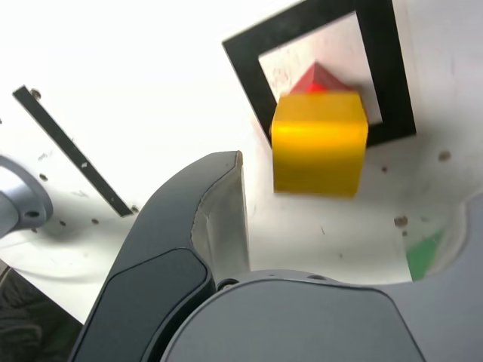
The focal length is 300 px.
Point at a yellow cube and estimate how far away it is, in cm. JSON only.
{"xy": [319, 151], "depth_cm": 12.8}
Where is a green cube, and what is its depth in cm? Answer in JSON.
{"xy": [423, 253], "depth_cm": 25.2}
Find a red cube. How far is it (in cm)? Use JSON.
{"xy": [315, 80], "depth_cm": 16.0}
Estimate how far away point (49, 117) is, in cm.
25.8
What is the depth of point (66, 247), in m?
0.38
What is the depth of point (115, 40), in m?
0.20
